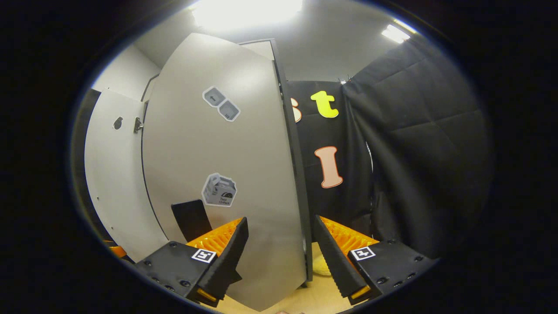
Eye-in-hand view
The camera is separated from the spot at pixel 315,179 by 84.8 centimetres.
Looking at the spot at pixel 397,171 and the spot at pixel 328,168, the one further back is the spot at pixel 328,168.
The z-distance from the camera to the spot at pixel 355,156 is 90.9 centimetres.
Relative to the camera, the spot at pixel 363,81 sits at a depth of 73.3 centimetres.
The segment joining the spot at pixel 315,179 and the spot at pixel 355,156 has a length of 37.9 centimetres.
